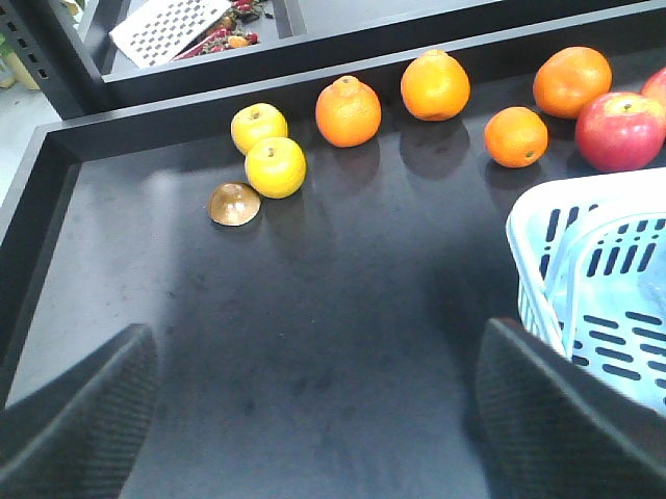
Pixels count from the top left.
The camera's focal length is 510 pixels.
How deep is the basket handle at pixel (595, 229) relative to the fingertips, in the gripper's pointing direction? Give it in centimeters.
30.6 cm
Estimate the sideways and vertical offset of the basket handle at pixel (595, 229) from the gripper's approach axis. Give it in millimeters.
right 238 mm and down 91 mm
